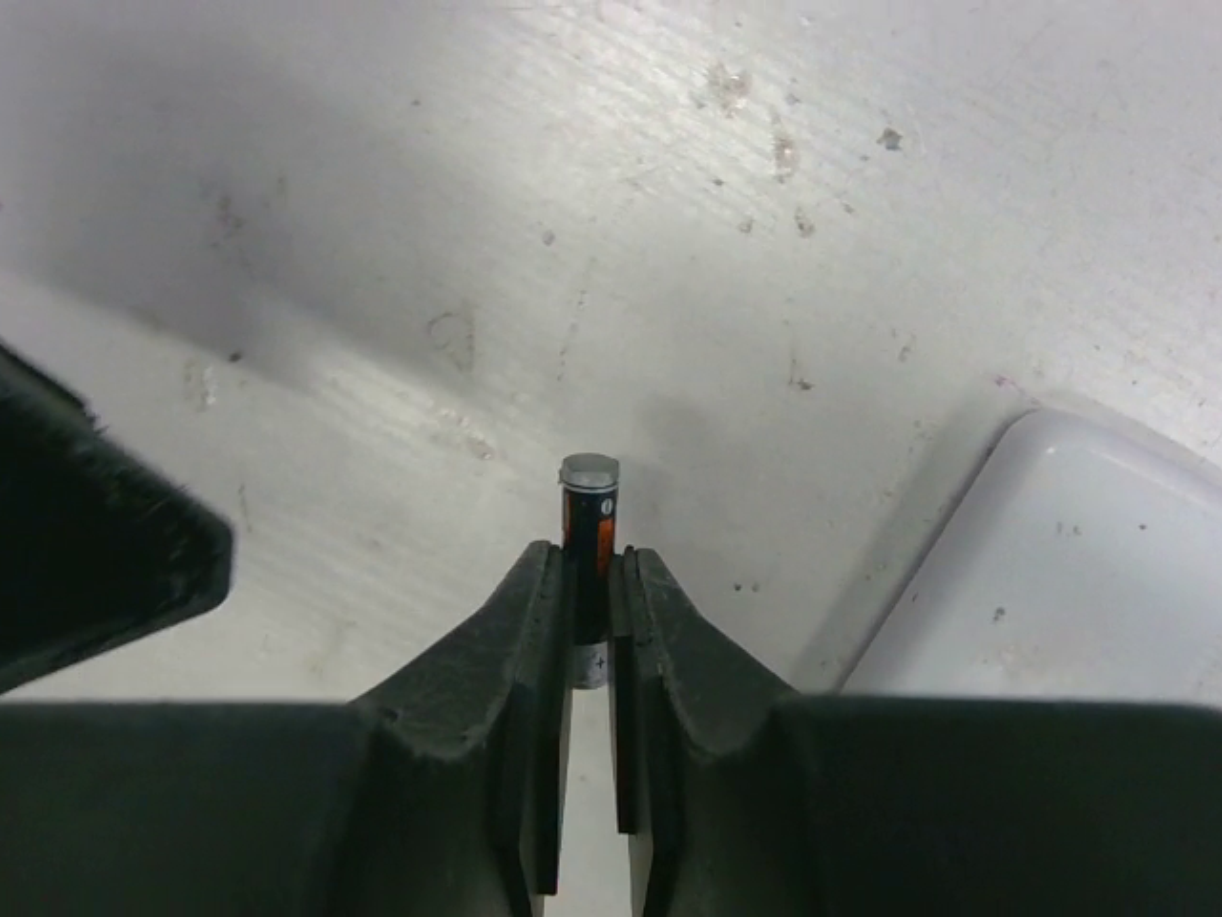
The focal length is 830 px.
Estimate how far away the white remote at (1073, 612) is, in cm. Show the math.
True size ≈ 5.6 cm
Opposite edges: (941, 531), (1184, 680)
Apparent size = √((1184 − 941)² + (680 − 531)²) = 285 px
Distance = focal length × true size / apparent size = 830 × 5.6 / 285 = 16.3 cm
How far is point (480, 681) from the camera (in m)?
0.08
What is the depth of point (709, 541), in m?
0.18
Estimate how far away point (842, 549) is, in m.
0.18
